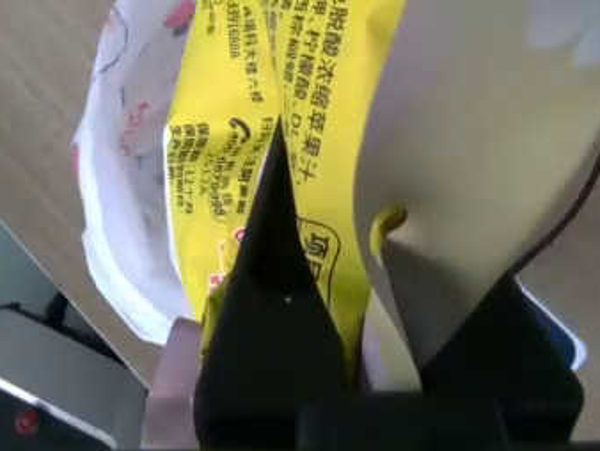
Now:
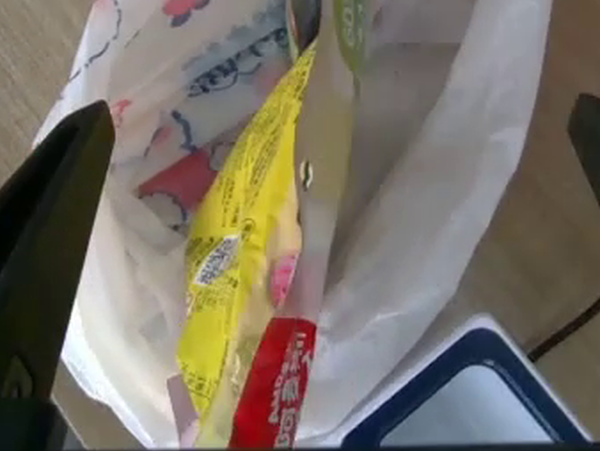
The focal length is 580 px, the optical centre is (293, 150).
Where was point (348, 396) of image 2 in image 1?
hidden
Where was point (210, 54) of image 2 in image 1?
hidden
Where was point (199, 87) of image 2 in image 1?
hidden
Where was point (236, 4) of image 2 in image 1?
hidden
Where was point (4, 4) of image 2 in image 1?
[33, 38]
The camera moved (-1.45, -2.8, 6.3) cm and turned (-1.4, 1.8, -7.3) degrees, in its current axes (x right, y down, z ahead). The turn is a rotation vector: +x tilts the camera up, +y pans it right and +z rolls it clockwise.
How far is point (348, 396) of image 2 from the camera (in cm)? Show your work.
In image 1: hidden, so can't triangulate
Depth ≈ 24.5 cm
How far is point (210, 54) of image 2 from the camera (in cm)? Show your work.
In image 1: hidden, so can't triangulate
Depth ≈ 34.6 cm
